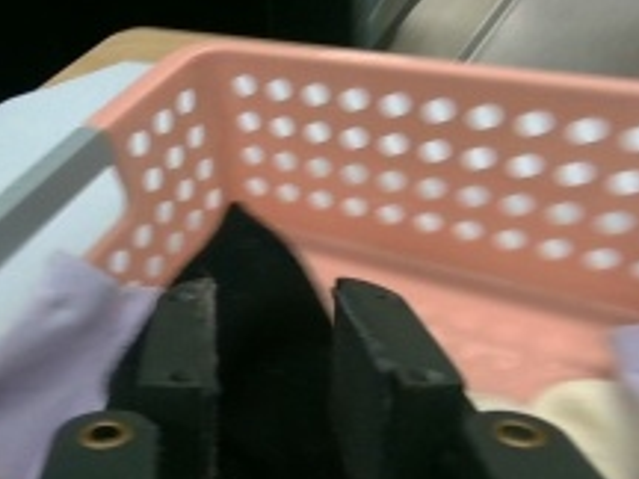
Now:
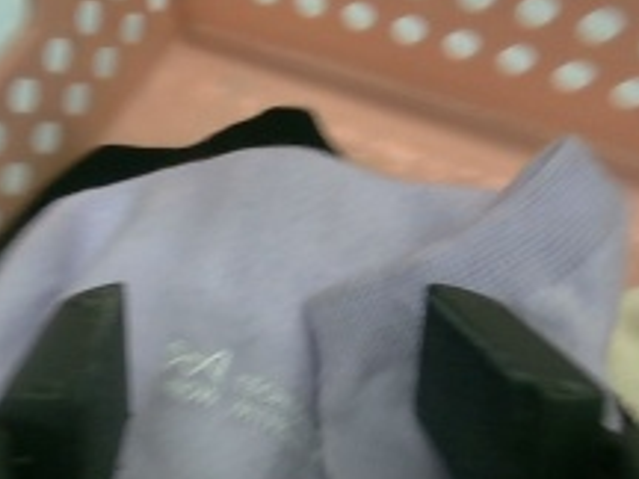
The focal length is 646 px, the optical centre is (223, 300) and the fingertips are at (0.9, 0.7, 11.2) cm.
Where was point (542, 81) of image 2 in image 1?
[488, 244]
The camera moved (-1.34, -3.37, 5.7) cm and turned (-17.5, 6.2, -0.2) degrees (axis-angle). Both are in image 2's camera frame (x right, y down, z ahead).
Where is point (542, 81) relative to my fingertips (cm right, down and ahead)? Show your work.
In image 1: (488, 244)
Lens distortion: small
With the camera's turn undone = (488, 244) rotated by (17.5, -6.2, 0.2) degrees = (426, 40)
Shift in x = 426 − 542 = -116 px
Pixels from centre = 426 − 223 = 203 px
Depth = (focal length × move right − pixels from centre × move ahead) ÷ shift = (646 × (-1.34) − 203 × 5.7) ÷ (-116) = (-865.64 − 1157.1) ÷ (-116) = -2022.74 ÷ (-116) = 17.4 cm
Right of the camera = (x − centre x) × depth ÷ focal length = (542 − 223) × 17.4 ÷ 646 = 8.6 cm
Down from the camera = (y − centre y) × depth ÷ focal length = (81 − 300) × 17.4 ÷ 646 = -5.9 cm
Offset = (right, down, depth) − fingertips = (8.6, -5.9, 17.4) − (0.9, 0.7, 11.2) = (7.7, -6.6, 6.2) cm
Between the fingers? no
